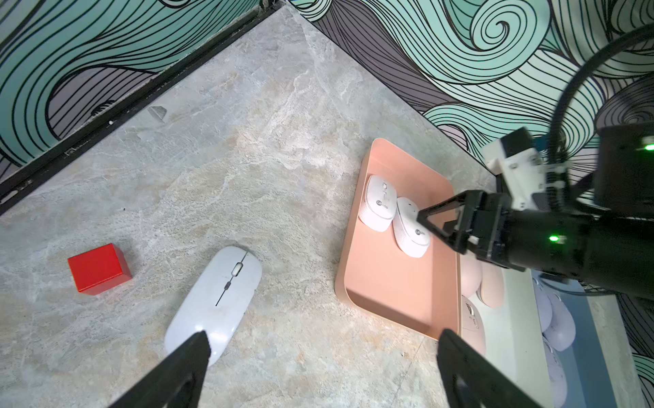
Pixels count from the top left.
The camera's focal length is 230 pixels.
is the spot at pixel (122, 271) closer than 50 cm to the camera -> yes
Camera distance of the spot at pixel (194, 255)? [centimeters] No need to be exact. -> About 25 cm from the camera.
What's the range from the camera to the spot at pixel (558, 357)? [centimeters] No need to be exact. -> 42 cm.
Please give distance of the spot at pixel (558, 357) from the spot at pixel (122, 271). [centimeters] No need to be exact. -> About 68 cm.
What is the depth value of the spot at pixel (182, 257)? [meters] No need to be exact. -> 0.25 m or so.
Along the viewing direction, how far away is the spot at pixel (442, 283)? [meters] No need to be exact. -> The depth is 0.36 m.
